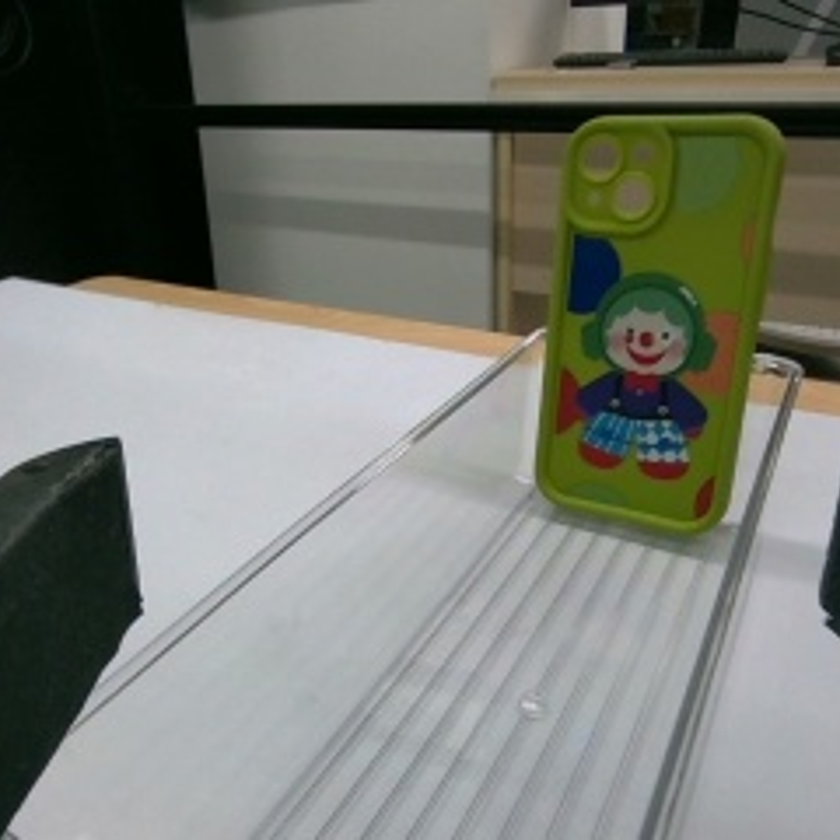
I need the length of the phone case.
Roughly 149 millimetres.

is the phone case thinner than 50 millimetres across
no

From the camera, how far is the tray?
About 239 millimetres.

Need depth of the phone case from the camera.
266 millimetres from the camera.

